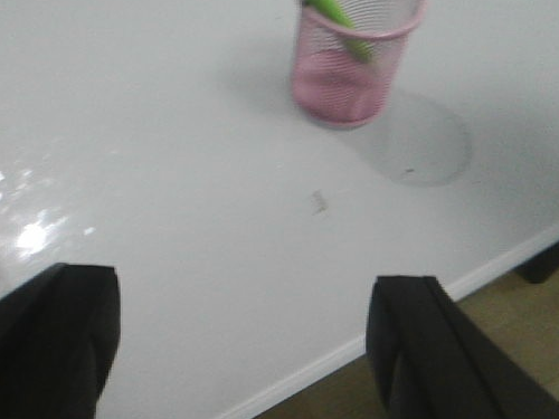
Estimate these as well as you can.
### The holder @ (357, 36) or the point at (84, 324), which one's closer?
the point at (84, 324)

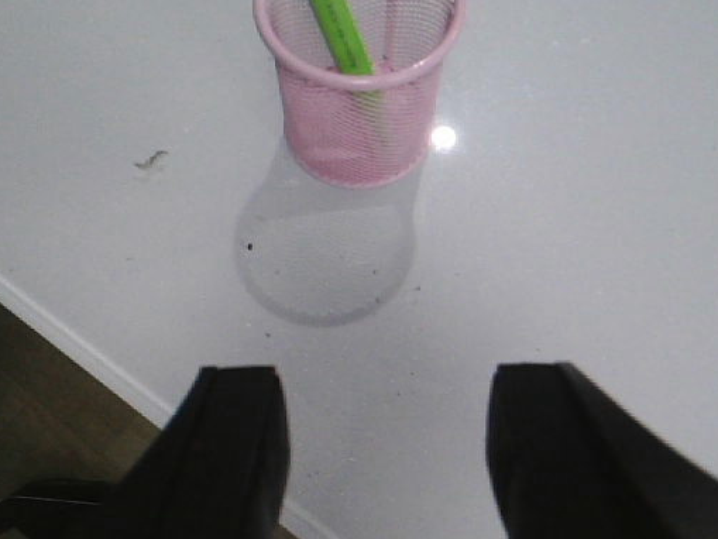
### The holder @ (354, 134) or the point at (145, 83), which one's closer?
the holder @ (354, 134)

